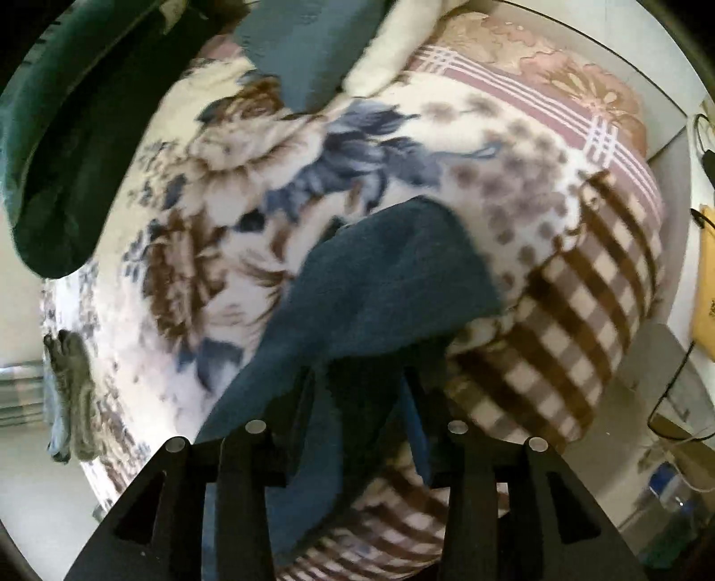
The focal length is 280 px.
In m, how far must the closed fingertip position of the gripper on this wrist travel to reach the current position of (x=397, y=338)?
0.032

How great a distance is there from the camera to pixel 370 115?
18.4 cm

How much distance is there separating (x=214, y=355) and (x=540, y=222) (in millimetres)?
276

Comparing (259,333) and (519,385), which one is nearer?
(519,385)

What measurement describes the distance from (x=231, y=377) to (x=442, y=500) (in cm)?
19.6

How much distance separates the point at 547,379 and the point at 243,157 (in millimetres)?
311

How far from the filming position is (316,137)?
0.198 metres

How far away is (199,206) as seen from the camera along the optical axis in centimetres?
24.2

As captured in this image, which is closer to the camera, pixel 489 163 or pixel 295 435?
pixel 295 435

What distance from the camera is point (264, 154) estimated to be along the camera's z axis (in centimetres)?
21.5

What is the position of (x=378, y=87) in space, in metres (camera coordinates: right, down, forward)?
(0.021, -0.187, 0.182)

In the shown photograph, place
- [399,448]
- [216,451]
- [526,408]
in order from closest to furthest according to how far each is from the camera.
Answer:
[216,451]
[526,408]
[399,448]

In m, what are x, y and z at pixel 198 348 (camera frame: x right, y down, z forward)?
(-0.150, 0.044, 0.229)

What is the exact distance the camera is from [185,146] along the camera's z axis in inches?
10.57

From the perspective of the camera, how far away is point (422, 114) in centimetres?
16.8

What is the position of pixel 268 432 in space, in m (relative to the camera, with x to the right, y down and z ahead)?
(-0.025, 0.038, 0.071)

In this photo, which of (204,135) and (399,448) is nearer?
(399,448)

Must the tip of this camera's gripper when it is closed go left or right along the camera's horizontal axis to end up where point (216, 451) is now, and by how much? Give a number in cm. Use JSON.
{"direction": "left", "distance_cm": 4.3}

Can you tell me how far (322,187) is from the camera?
0.628ft

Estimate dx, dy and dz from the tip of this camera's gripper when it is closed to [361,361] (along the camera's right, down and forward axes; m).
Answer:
(0.003, -0.004, 0.021)

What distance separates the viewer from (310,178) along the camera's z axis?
0.196m

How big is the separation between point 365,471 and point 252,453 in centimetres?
12.8

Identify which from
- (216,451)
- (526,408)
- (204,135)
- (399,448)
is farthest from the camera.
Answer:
(204,135)

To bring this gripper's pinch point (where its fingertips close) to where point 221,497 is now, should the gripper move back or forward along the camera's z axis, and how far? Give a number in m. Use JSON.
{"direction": "back", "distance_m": 0.084}

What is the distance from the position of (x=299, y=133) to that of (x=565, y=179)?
0.711 ft

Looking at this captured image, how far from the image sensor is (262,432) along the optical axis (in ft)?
0.228

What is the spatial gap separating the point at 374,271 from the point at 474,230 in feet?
0.224
